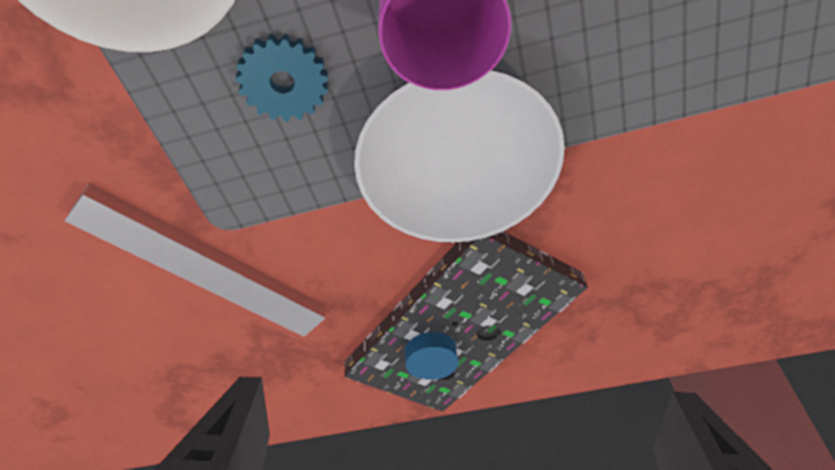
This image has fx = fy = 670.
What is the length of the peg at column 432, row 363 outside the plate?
1.8 centimetres

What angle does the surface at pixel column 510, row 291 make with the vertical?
90 deg

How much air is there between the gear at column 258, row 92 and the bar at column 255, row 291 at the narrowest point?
13.6 centimetres

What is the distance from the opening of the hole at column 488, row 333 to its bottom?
0.5 centimetres

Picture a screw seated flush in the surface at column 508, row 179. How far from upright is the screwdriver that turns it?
37 deg

